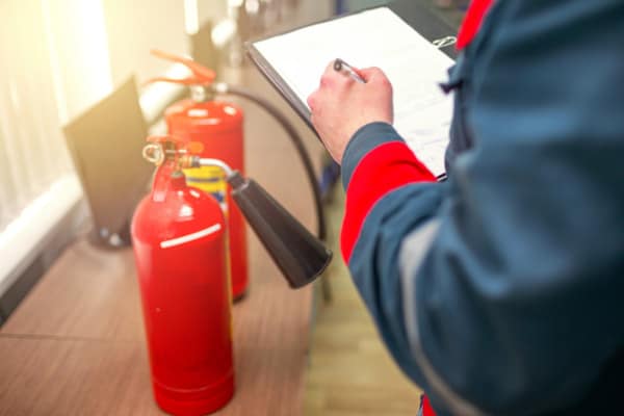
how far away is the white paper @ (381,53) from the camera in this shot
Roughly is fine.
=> Close to 52 inches.
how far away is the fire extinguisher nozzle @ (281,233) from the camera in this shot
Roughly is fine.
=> Close to 53 inches.
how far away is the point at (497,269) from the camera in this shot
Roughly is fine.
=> Close to 34 inches.
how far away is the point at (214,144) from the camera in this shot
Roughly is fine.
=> Close to 59 inches.
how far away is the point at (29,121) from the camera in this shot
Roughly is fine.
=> Close to 72 inches.
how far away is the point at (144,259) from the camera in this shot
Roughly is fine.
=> Close to 51 inches.
